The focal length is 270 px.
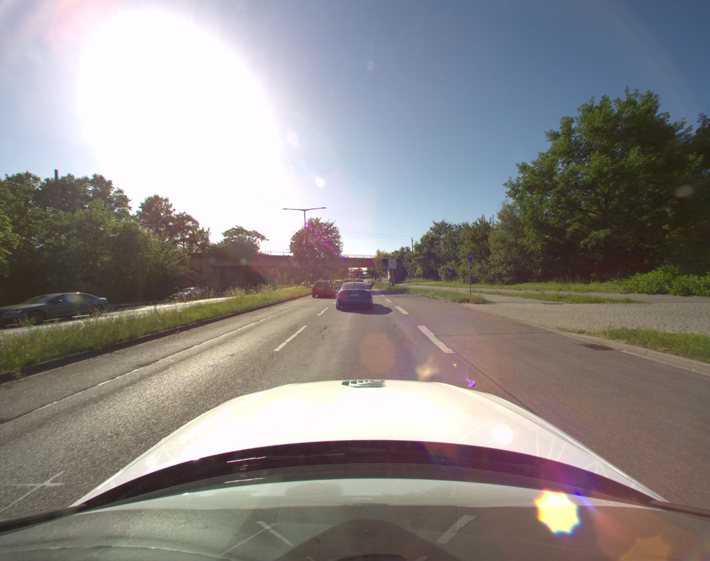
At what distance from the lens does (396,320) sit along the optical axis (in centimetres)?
996

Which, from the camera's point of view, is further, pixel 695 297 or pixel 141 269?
pixel 141 269

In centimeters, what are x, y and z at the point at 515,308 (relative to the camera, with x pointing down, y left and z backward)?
(127, -669, -1145)

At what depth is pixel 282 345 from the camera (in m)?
6.30

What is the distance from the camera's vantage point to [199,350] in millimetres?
6039

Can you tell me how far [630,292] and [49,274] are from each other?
41.7 m

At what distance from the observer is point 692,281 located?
37.1ft

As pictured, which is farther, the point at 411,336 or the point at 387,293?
the point at 387,293

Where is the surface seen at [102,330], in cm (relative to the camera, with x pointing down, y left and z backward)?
(125, 637, -657)

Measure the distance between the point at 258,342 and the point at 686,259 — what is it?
2219cm

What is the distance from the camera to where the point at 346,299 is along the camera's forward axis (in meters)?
12.5

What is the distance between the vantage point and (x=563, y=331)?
7102 millimetres

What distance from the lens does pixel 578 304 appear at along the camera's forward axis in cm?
1146

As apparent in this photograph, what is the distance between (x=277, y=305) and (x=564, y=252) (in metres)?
21.1

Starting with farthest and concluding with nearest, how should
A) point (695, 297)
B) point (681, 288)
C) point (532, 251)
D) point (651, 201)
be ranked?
point (532, 251), point (651, 201), point (681, 288), point (695, 297)

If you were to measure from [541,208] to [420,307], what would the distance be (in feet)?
41.3

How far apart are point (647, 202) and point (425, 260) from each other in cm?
4234

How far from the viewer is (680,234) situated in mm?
15411

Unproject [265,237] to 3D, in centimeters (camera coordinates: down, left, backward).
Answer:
(-1121, 2613, -7321)

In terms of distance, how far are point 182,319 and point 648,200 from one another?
23395mm

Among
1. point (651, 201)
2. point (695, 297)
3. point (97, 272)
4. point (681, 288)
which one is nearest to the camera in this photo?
point (695, 297)

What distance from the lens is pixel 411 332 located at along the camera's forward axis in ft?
25.1

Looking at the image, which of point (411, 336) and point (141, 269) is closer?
point (411, 336)
